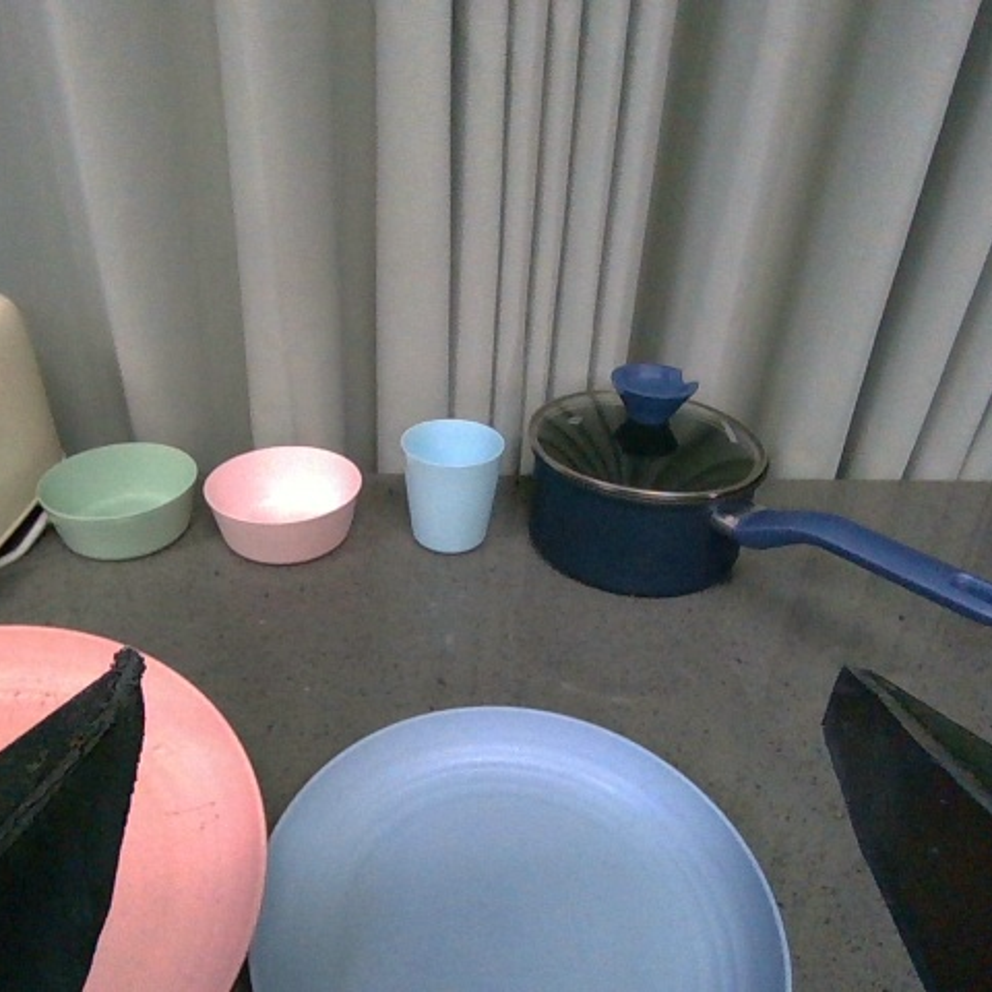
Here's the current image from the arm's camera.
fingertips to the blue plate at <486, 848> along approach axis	0.180 metres
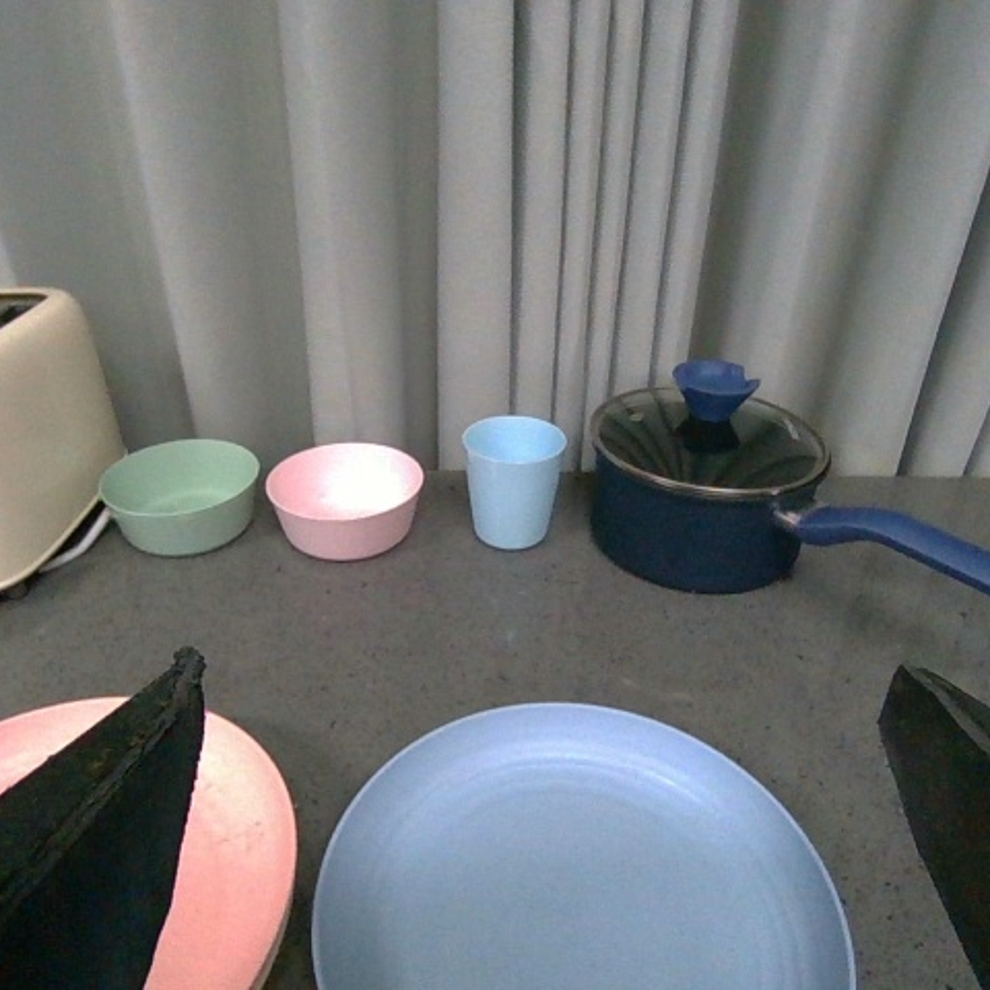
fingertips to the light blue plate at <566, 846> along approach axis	0.181 metres
